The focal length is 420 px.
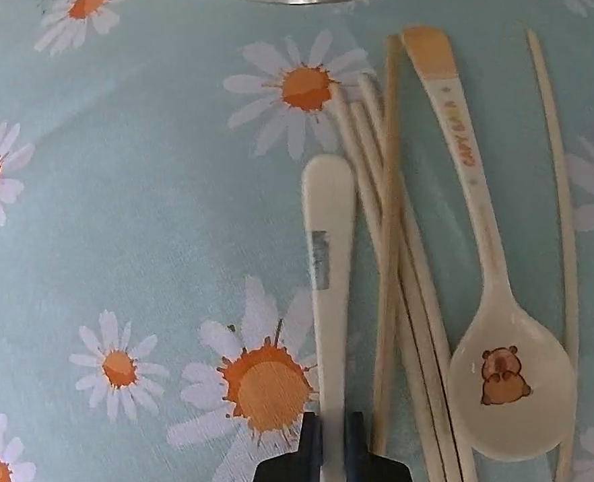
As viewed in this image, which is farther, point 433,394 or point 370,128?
point 370,128

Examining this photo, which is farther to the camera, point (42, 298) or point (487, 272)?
point (42, 298)

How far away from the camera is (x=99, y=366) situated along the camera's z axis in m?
0.130

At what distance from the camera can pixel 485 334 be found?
0.116 meters

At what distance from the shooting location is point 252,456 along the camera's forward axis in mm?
120

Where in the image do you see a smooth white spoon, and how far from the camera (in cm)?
[331, 251], 12.9 cm

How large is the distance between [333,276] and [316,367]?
29 mm

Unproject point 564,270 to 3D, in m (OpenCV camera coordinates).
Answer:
(0.092, 0.006, 0.123)

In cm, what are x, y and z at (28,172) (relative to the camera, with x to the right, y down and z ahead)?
(-11.4, -3.5, 15.0)

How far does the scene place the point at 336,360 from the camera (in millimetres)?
122

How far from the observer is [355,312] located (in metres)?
0.127

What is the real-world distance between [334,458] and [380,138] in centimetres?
10.6

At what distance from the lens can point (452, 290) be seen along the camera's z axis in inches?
4.94

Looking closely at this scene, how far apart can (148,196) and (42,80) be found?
0.313 feet

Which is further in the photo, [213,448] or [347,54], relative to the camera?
[347,54]

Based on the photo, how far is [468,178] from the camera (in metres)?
0.122

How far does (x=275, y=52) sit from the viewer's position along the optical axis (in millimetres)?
149

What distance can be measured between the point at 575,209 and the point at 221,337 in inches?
5.22
